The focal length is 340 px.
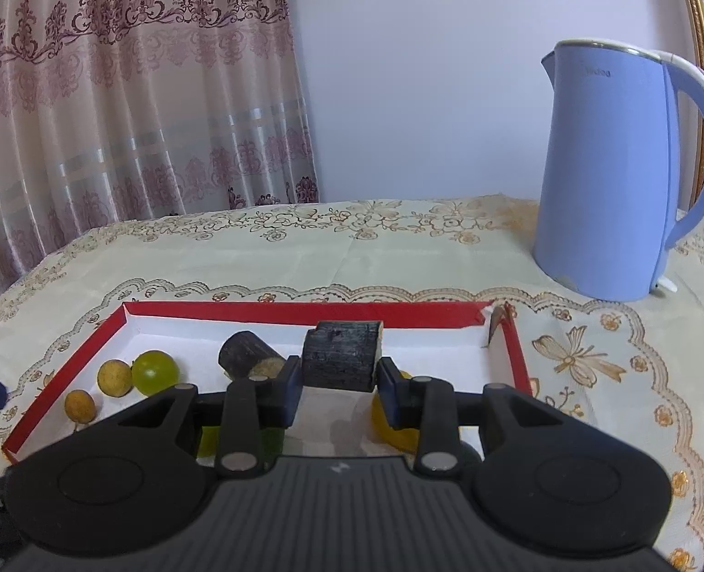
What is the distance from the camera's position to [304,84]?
1082 mm

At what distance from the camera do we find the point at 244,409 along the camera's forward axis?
7.6 centimetres

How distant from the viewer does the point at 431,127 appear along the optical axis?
3.186 feet

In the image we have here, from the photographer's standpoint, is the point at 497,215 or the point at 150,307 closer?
the point at 150,307

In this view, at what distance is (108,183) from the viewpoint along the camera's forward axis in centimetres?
72.7

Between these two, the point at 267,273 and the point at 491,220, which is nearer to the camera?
the point at 267,273

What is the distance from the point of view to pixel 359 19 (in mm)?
859

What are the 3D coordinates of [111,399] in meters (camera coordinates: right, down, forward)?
(-0.186, 0.089, 0.206)

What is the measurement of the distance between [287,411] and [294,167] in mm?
1274

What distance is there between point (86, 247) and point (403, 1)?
1.083 metres

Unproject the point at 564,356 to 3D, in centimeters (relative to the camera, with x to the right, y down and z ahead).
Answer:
(15.4, 5.1, 20.9)

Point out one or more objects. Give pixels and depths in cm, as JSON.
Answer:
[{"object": "light blue electric kettle", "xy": [615, 173], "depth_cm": 21.0}, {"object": "embroidered tablecloth", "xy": [395, 260], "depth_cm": 35.0}]

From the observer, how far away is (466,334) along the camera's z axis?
22.2 centimetres

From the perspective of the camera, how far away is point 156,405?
75 millimetres

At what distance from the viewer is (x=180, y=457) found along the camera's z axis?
53 mm

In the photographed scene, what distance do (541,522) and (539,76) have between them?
1.059 m

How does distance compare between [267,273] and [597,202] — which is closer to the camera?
[597,202]

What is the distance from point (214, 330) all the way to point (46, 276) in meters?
0.498
